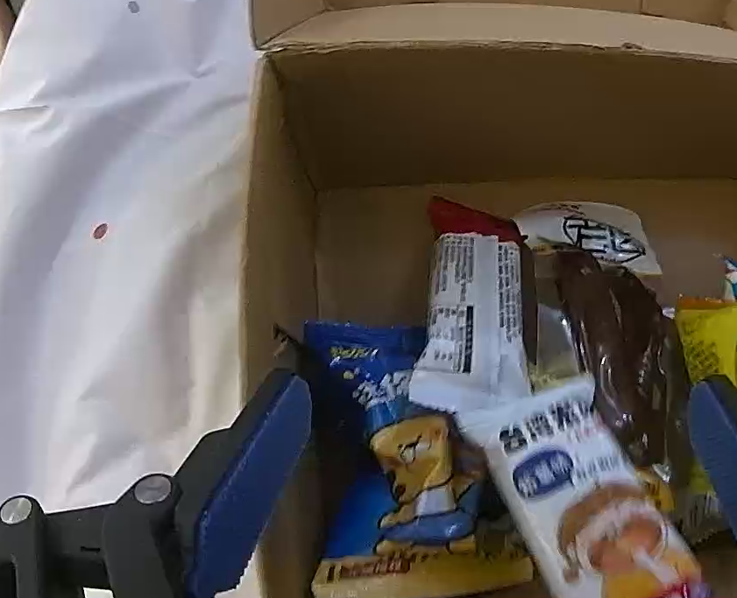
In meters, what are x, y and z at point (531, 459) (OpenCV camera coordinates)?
(0.044, 0.046, 0.142)

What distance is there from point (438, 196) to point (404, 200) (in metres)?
0.016

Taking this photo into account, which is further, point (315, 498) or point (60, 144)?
point (60, 144)

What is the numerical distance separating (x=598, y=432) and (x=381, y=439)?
72mm

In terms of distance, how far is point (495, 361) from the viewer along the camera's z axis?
7.07 inches

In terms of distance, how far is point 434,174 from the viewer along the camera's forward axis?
0.792 ft

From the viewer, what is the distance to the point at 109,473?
24.1cm

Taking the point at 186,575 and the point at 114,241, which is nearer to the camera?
the point at 186,575

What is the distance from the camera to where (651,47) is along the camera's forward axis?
150 mm

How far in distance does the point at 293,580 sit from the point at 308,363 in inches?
3.22

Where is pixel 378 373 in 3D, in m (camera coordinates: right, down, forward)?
(0.003, 0.026, 0.192)

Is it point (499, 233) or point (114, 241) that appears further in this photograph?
point (114, 241)

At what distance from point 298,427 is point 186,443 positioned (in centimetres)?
15.9

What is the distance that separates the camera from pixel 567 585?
11.6 centimetres

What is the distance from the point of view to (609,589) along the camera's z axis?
0.367 feet

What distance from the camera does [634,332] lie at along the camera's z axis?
0.183 metres

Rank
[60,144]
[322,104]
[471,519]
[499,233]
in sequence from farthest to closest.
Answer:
[60,144], [499,233], [322,104], [471,519]

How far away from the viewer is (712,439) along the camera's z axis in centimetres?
8.7

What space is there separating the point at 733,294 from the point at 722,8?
24.9 cm

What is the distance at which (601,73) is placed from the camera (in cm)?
16.4

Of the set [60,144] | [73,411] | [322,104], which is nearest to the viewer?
[322,104]

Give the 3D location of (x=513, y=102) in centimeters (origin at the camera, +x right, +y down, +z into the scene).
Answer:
(5.2, -7.3, 18.4)

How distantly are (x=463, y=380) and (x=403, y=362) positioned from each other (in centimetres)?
2.5
